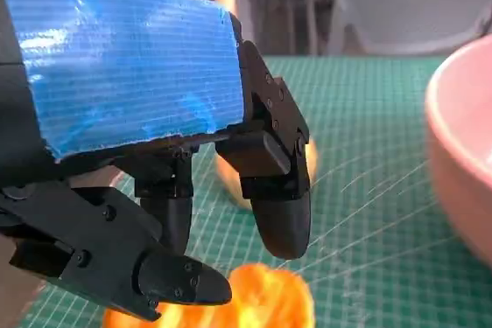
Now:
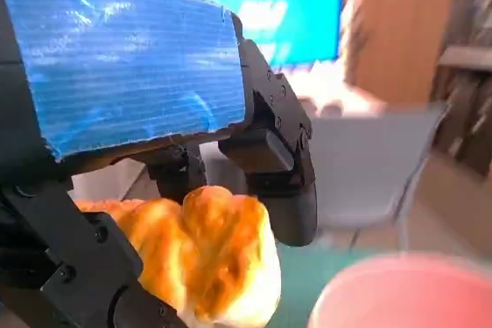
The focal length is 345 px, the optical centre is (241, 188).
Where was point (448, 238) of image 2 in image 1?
out of view
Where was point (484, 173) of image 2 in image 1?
out of view
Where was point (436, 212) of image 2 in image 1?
out of view
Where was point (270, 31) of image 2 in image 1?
out of view
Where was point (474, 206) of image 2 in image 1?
out of view
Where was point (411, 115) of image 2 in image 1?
out of view
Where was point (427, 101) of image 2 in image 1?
out of view
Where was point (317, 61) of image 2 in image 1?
out of view
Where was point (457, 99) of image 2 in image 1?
out of view
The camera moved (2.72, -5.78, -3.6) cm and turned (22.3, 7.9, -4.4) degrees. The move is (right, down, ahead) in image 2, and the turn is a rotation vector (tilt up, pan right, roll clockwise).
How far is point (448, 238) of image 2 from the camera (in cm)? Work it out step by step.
In image 1: out of view, so can't triangulate
Depth ≈ 183.8 cm
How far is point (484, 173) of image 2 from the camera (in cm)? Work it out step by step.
In image 1: out of view, so can't triangulate
Depth ≈ 248.1 cm
